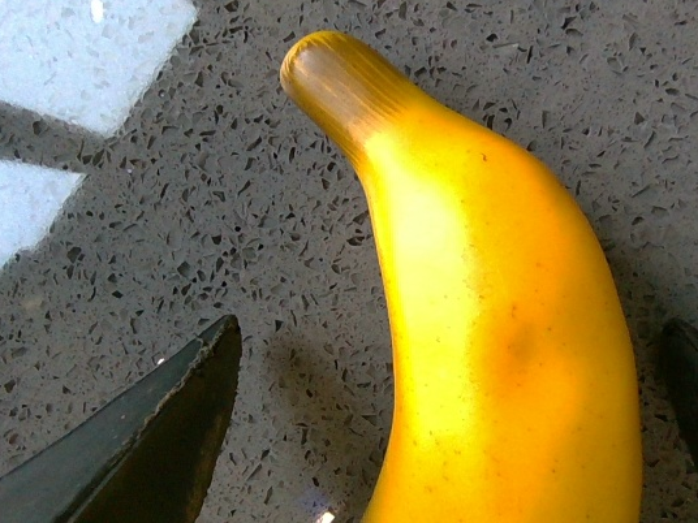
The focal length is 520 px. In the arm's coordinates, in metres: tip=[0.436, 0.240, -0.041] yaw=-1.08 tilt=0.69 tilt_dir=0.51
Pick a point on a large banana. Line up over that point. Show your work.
Large banana: pixel (517, 422)
Going straight down, the gripper lands at: (449, 333)
Offset right in the picture ~ 0.007 m
Offset up in the picture ~ -0.010 m
Picture right, in the arm's axes = (cos(yaw), sin(yaw)) = (cos(-1.08), sin(-1.08)) = (0.471, -0.882)
Picture up, in the arm's axes = (-sin(yaw), cos(yaw)) = (0.882, 0.471)
Move = offset right * picture right + offset up * picture up = 0.007 * (0.471, -0.882) + (-0.010) * (0.882, 0.471) = (-0.006, -0.011) m
Target = tip + move = (0.436, 0.240) + (-0.006, -0.011) = (0.430, 0.229) m
Distance to move = sqrt((-0.006)**2 + (-0.011)**2) = 0.013 m
Lined up before moving (within 0.02 m)? 0.013 < 0.02, so yes
